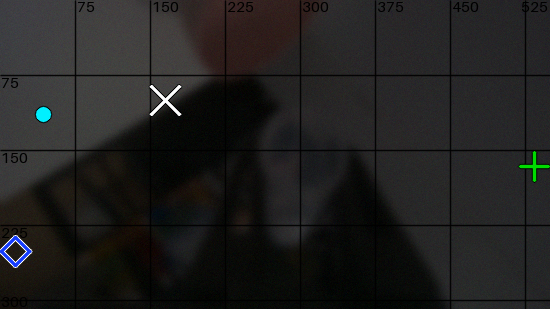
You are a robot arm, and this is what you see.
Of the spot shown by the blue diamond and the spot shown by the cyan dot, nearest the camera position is the spot shown by the cyan dot.
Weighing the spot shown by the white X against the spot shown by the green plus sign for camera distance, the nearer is the spot shown by the green plus sign.
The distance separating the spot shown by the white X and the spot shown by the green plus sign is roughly 17 in.
